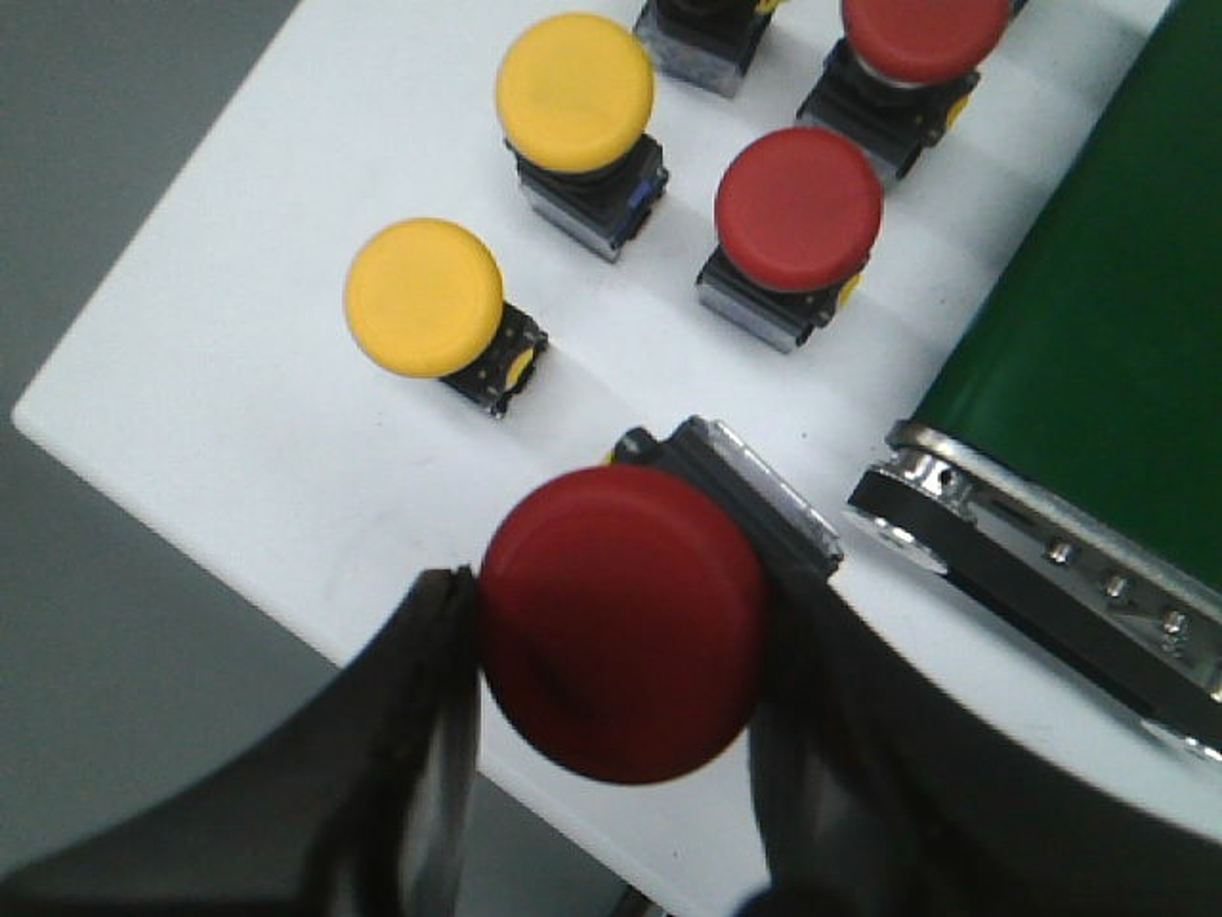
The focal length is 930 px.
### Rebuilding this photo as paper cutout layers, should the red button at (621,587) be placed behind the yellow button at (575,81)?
no

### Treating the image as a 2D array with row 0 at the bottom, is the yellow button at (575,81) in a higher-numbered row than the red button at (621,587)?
yes

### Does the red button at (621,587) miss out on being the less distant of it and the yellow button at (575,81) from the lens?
no

